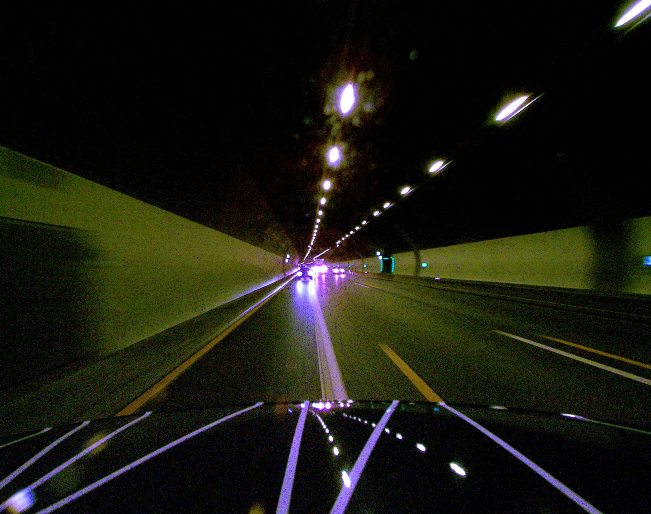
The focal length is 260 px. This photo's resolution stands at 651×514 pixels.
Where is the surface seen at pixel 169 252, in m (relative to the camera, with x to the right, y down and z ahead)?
(-4.29, -0.12, 6.91)

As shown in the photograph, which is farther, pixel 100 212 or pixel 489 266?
pixel 489 266

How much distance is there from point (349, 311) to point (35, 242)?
25.4ft

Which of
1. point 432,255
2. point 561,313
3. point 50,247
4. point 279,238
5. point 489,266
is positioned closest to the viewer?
point 50,247

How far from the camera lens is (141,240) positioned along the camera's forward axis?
5.65m

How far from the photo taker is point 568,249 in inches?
559

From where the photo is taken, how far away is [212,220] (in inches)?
371

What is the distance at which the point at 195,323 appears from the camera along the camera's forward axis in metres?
7.37

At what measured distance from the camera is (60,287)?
3.71 meters

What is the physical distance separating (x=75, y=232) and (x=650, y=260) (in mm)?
17800

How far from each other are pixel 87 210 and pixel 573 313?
11.7 m

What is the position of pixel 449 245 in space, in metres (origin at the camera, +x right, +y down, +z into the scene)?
(11.16, -1.01, 25.01)

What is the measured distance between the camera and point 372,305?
10.1m

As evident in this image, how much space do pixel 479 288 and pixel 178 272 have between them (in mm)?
12117

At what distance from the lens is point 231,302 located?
37.3ft

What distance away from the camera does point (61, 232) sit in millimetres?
3768

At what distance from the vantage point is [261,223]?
52.9 feet

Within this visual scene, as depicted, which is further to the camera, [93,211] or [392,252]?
[392,252]

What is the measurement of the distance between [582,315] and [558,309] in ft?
3.01

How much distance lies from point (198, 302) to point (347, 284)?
13.6m

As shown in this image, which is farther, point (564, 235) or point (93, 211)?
point (564, 235)

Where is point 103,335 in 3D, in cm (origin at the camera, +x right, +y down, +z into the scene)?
(-390, 138, 428)

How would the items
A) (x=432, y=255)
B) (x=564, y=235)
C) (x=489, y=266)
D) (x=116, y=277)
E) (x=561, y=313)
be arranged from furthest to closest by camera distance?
(x=432, y=255) → (x=489, y=266) → (x=564, y=235) → (x=561, y=313) → (x=116, y=277)
